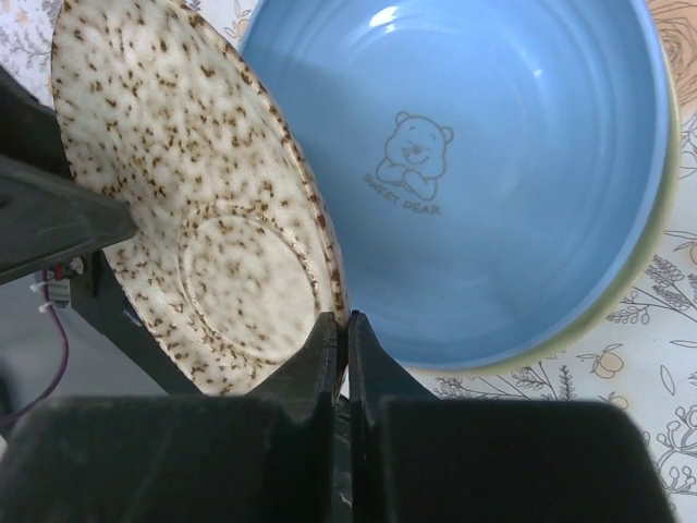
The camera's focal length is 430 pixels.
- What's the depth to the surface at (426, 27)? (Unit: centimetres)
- ~18 centimetres
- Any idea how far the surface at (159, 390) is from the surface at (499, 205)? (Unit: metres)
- ~0.39 metres
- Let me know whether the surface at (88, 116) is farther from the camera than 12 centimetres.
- Yes
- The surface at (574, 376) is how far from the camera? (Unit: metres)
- ~0.20 metres
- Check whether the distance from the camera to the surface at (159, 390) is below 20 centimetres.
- No
